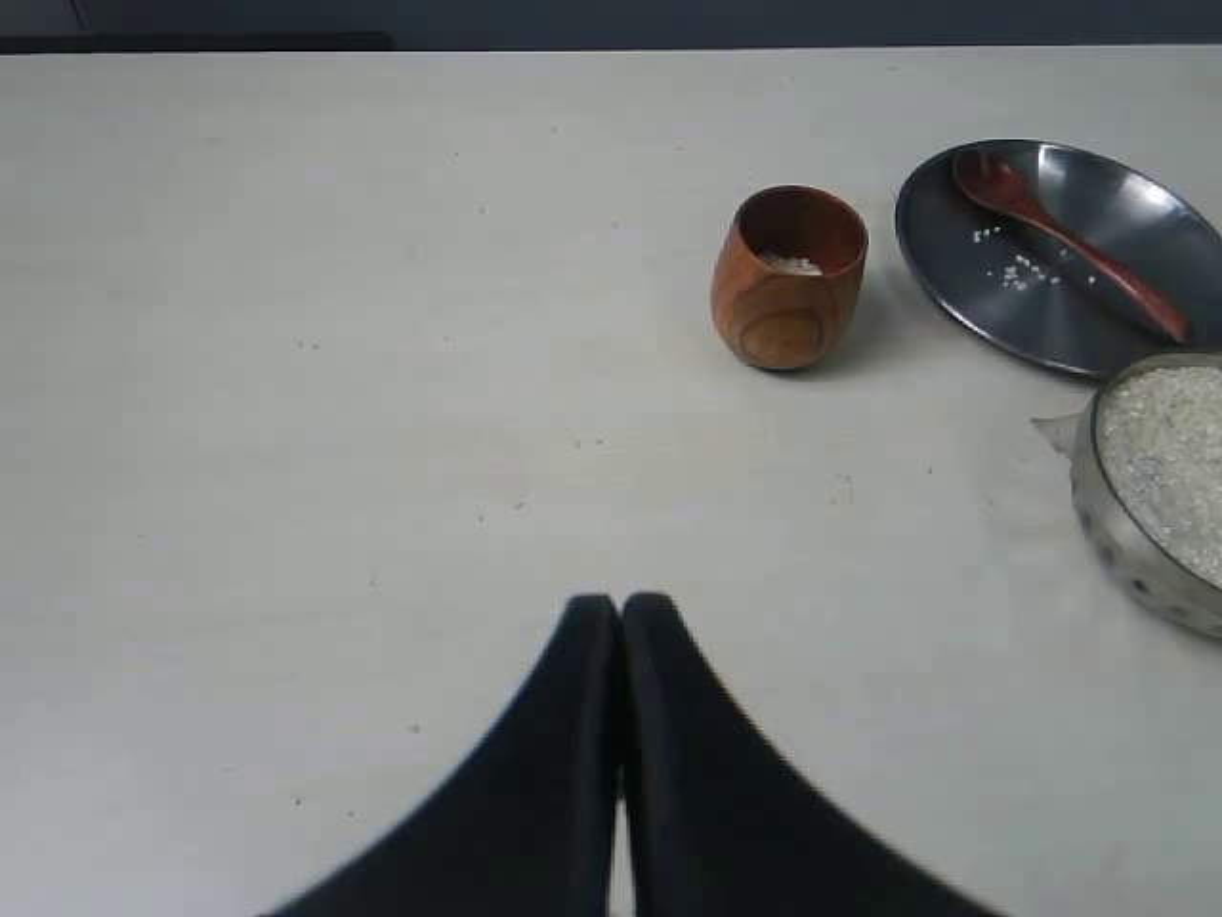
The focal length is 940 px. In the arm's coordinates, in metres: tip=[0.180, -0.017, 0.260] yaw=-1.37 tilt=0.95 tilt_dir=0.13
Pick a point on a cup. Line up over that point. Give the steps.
Cup: pixel (783, 314)
Where the gripper would land: (536, 915)
Gap right in the picture ≈ 0.107 m
Gap up in the picture ≈ 0.254 m
Picture right, in the arm's axes = (cos(yaw), sin(yaw)) = (cos(-1.37), sin(-1.37)) = (0.199, -0.980)
Picture up, in the arm's axes = (-sin(yaw), cos(yaw)) = (0.980, 0.199)
Move = gap right * picture right + gap up * picture up = 0.107 * (0.199, -0.980) + 0.254 * (0.980, 0.199) = (0.270, -0.054) m
Goal = tip + move = (0.180, -0.017) + (0.270, -0.054) = (0.450, -0.071) m
Distance to move = sqrt(0.270^2 + (-0.054)^2) = 0.275 m
Lined up already (within 0.02 m)? 0.275 >= 0.02, so no
